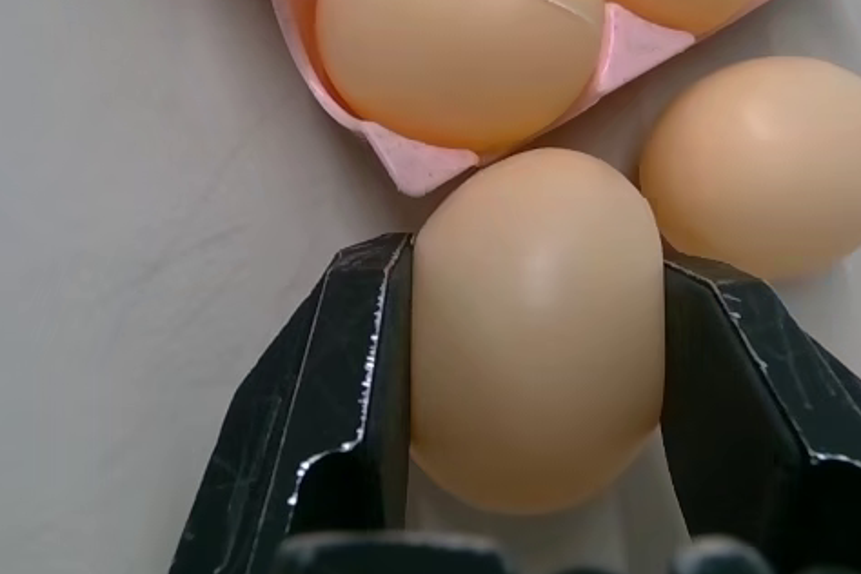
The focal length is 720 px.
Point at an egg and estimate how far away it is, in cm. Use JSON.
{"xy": [538, 307], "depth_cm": 8.1}
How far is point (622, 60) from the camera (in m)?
0.109
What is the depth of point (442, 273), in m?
0.089
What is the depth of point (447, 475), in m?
0.086
